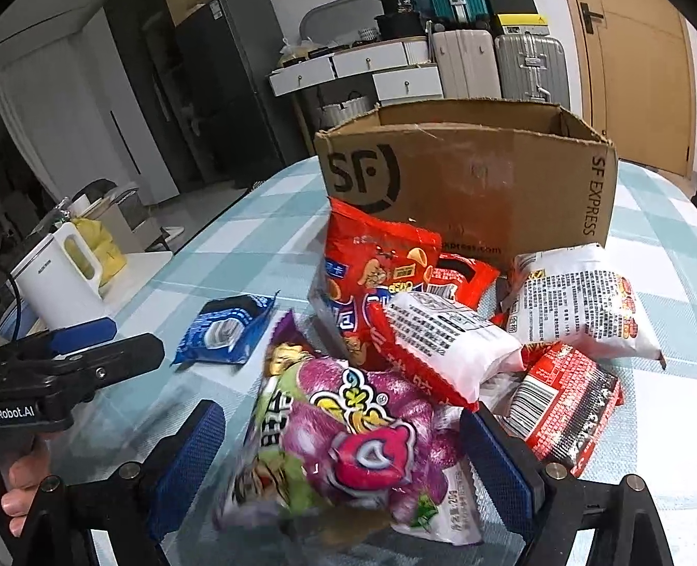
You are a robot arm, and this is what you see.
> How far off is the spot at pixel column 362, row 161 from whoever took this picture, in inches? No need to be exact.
It's roughly 7 in from the lens.
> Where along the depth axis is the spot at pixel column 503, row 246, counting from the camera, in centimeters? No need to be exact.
About 16 cm.
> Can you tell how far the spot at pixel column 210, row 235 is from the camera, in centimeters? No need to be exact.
Estimated at 36 cm.
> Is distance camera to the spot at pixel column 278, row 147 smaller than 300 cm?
Yes.
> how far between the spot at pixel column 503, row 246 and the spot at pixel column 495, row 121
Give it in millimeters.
It's about 146 mm.
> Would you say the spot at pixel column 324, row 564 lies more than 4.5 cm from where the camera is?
Yes.
